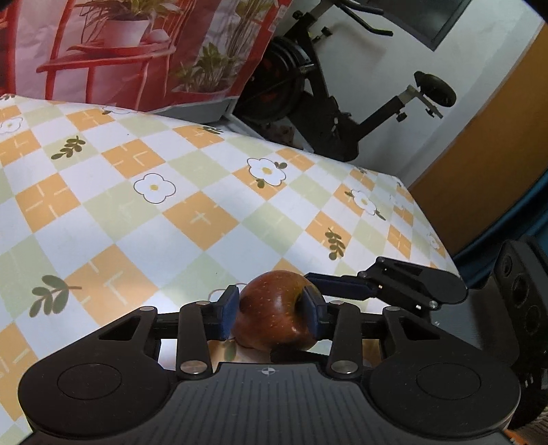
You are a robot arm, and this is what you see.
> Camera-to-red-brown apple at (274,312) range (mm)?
The camera is 148 mm from the red-brown apple at (274,312).
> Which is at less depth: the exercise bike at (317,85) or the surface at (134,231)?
the surface at (134,231)
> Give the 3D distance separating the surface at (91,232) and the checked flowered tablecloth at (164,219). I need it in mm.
They're about 70 mm apart.
